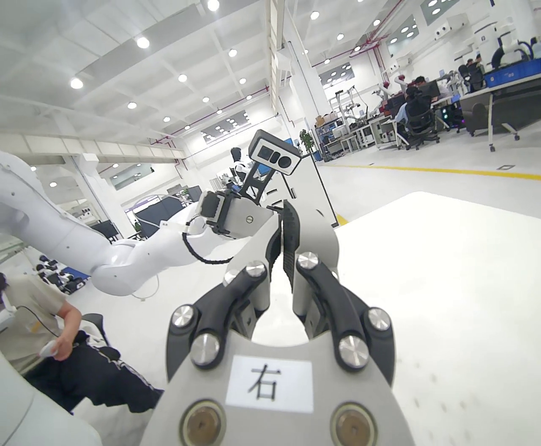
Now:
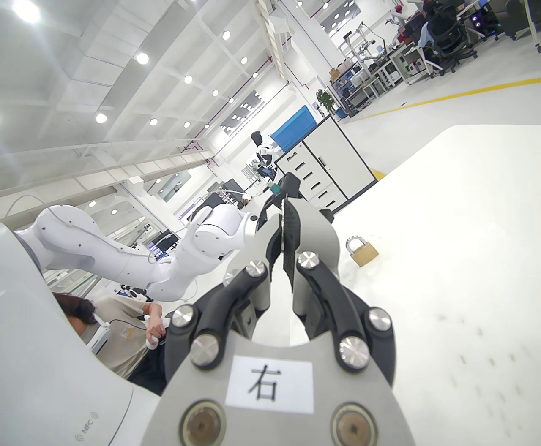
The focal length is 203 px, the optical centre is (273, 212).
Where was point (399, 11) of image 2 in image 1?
[385, 86]
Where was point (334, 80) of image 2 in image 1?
[318, 126]
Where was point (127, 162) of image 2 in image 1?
[87, 136]
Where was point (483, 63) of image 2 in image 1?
[443, 149]
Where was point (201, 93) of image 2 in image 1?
[191, 95]
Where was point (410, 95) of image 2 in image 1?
[378, 158]
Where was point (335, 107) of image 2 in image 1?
[314, 149]
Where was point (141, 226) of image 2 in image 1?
[78, 209]
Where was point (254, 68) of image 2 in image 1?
[249, 91]
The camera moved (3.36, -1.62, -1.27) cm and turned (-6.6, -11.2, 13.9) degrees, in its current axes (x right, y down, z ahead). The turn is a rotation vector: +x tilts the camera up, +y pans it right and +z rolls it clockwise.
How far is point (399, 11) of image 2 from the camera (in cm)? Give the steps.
Match in image 1: (385, 86)
Lens distortion: too large to triangulate
Depth ≈ 417.8 cm
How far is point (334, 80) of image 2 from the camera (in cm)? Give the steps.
Match in image 1: (318, 126)
Lens distortion: small
Without the rotation = (318, 126) rotated by (6.6, 11.2, -13.9) degrees = (338, 76)
Disparity in x = 338 − 334 = 4 px, too small to triangulate
Depth ≈ 507.5 cm
